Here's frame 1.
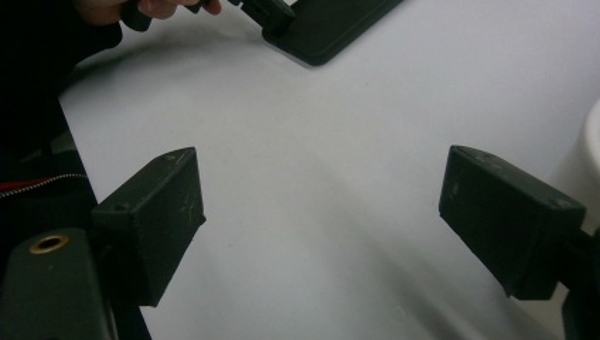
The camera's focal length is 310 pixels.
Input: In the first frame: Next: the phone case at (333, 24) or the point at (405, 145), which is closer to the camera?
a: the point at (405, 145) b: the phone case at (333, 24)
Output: a
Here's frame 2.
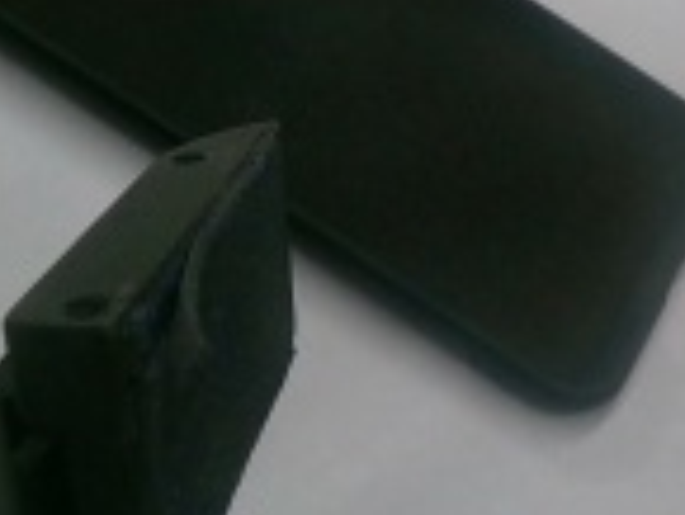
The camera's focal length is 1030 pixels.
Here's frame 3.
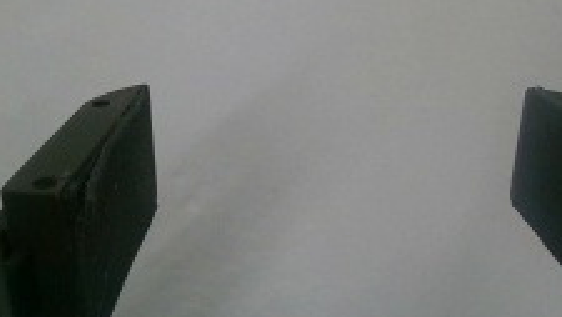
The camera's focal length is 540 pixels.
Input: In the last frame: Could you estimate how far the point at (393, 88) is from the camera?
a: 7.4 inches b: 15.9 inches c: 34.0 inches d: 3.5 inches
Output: a
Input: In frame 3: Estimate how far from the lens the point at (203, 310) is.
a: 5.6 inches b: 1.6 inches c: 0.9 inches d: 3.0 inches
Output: a
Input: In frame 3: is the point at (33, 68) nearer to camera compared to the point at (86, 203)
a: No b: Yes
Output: a
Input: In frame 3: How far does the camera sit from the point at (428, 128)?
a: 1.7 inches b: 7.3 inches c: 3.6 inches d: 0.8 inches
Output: b
